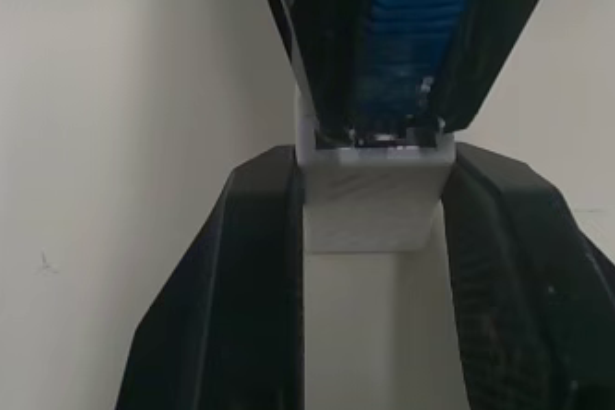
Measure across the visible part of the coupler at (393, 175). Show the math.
Real span ≈ 1.8 cm
Edges: (303, 175), (447, 175)
Span in the image = 447 − 303 = 144 px
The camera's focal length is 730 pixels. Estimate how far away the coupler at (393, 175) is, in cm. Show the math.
Depth = focal length × real span / span in the image = 730 × 1.8 / 144 = 9.1 cm
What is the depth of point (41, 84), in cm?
12.9
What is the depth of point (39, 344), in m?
0.108
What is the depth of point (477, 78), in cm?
7.7
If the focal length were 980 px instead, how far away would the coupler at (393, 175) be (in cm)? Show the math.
Depth = focal length × real span / span in the image = 980 × 1.8 / 144 = 12.2 cm
